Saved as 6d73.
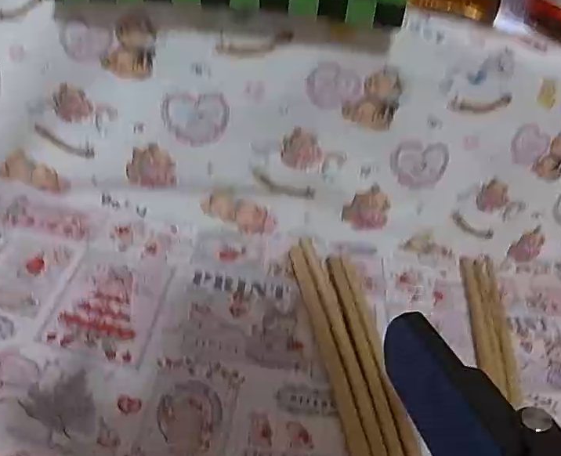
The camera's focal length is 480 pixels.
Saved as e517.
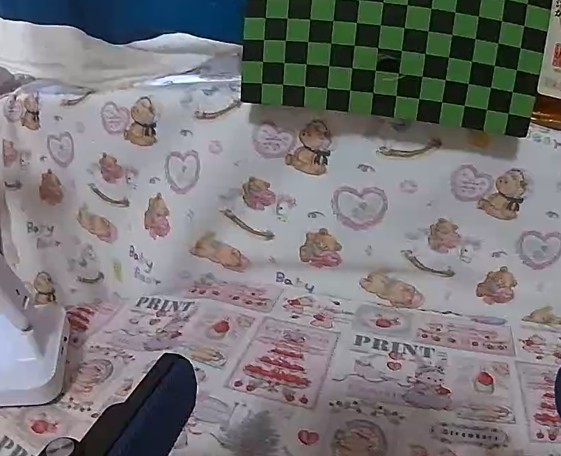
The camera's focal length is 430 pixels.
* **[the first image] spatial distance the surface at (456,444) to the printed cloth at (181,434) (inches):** 5.3
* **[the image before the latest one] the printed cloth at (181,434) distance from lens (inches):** 7.3
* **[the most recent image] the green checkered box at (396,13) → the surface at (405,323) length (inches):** 8.0
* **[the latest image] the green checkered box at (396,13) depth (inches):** 8.0
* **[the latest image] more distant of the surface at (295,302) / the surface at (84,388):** surface at (295,302)
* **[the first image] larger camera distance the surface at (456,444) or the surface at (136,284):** surface at (136,284)
